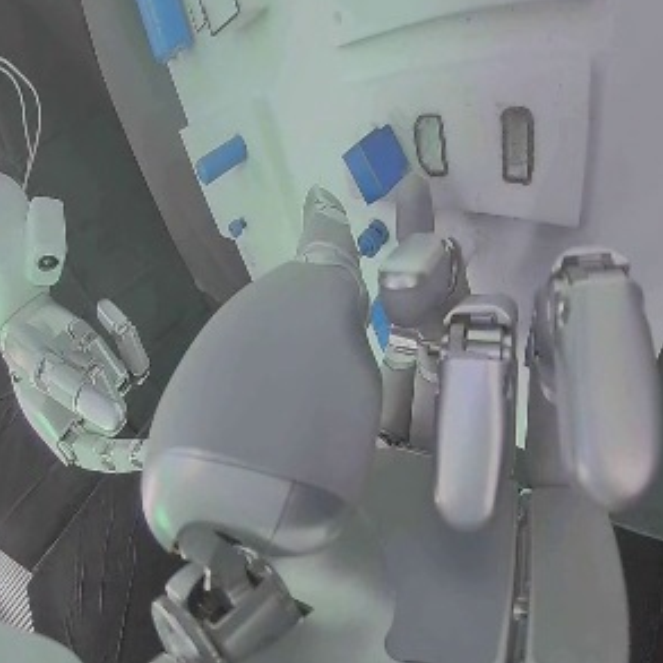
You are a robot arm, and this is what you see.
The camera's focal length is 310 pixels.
Give me the depth of the small blue block at (374, 159). A rough figure will do. 11cm.
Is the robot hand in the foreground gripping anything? It doesn't clearly appear to be gripping anything, though a bit of something blue shows behind its fingers.
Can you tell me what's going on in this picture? A grey robot hand reaches over a pale table scattered with blue objects, while a second robot hand is visible off to the left.
which of the surface at (179, 213) and the surface at (116, 227) does the camera see from farther away The surface at (116, 227).
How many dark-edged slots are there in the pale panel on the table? There are two dark-edged slots in the panel.
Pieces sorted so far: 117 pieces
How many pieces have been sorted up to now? 117 pieces
Please tell me the depth of the surface at (195, 1) as seen from the camera. A rough figure will do. 15cm.
In this image, is the surface at (220, 220) over 50cm away from the camera? Answer yes or no. No.
